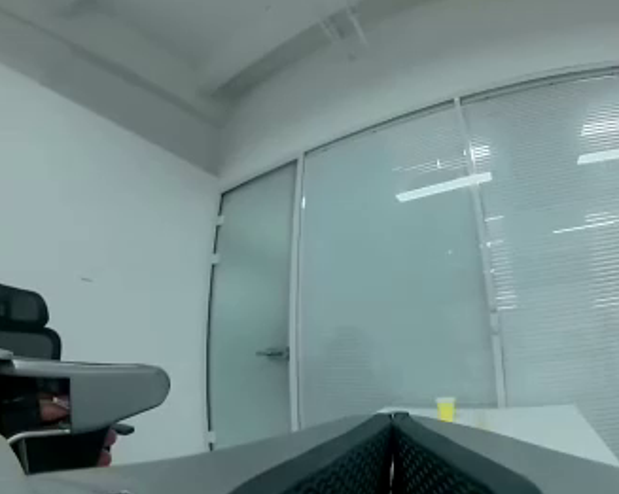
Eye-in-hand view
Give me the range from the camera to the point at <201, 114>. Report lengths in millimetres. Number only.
2642
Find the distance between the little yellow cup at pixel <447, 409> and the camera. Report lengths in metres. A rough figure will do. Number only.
0.75
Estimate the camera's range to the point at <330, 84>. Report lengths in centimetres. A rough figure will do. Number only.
199
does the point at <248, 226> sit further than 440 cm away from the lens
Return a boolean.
False
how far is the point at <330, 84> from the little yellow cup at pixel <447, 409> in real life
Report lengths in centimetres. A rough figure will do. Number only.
215
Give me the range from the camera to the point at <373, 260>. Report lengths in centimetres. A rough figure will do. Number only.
135
